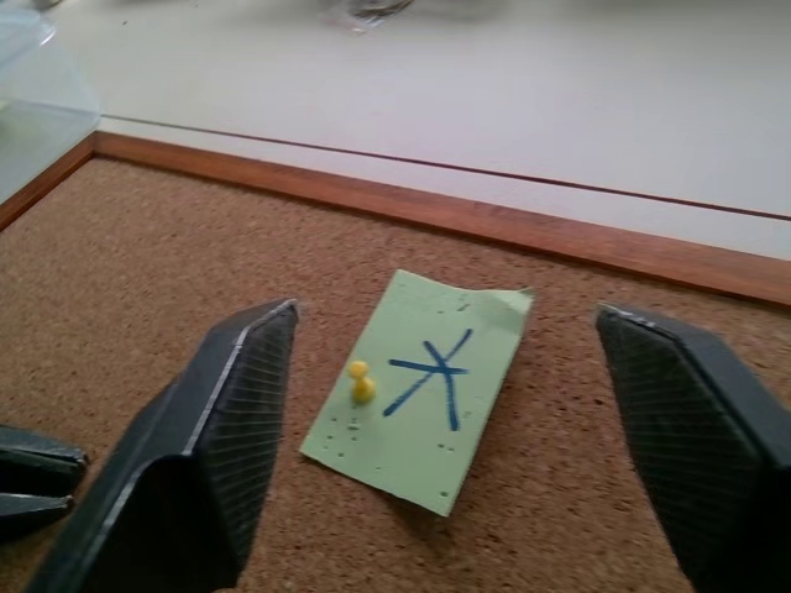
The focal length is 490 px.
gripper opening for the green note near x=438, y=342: 5 cm.
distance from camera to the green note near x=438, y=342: 16 cm.
